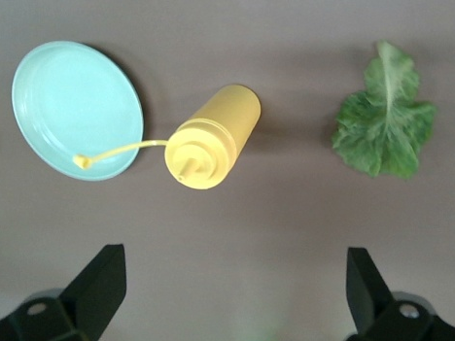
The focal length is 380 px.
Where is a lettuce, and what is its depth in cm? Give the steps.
Position in the image: (385, 118)
Endpoints: (364, 172), (411, 57)
Size in pixels = √((411 - 364)² + (172 - 57)²) = 124 px
Real size ≈ 15.4 cm
Depth = focal length × real size / size in pixels = 380 × 15.4 / 124 = 47.2 cm
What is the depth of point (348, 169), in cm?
49.5
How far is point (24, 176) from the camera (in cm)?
60.5
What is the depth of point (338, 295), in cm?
56.4
